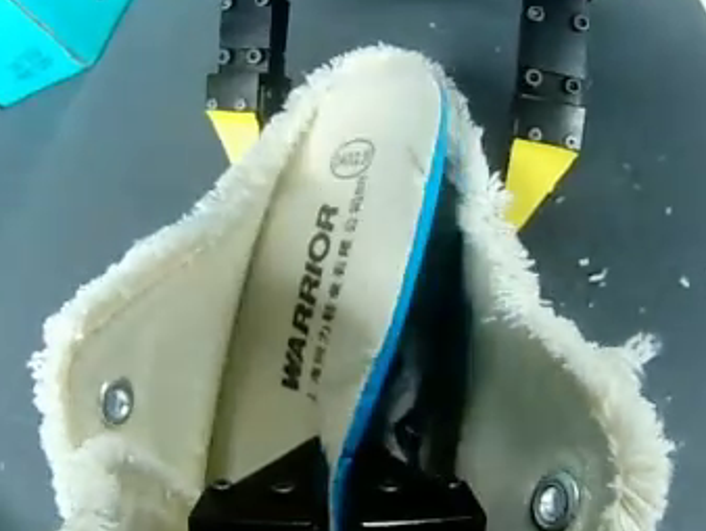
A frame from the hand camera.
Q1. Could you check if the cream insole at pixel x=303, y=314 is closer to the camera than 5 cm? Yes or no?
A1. no

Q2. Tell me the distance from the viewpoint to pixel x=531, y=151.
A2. 11.8 cm

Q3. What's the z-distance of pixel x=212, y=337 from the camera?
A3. 10.1 cm

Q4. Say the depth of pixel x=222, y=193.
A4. 10.7 cm

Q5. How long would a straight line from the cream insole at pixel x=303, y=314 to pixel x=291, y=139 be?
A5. 5.4 cm

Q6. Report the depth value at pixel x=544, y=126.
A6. 11.5 cm

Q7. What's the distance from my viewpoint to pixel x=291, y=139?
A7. 12.8 cm

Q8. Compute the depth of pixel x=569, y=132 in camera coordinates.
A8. 11.4 cm

